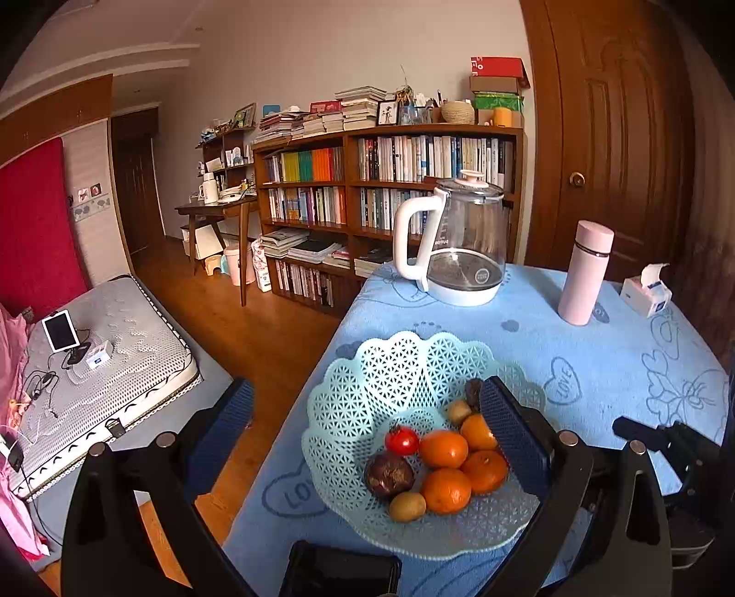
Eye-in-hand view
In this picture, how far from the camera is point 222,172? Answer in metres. Approximately 2.12 meters.
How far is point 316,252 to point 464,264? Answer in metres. Best guess: 1.43 meters.
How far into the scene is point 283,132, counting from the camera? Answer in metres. Around 1.40 meters.
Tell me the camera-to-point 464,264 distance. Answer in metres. Its depth is about 0.40 meters.
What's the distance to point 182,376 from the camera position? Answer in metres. I'd say 0.80 meters.
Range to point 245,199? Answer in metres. Close to 1.74 meters.
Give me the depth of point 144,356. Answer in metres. Somewhere near 0.83 meters.
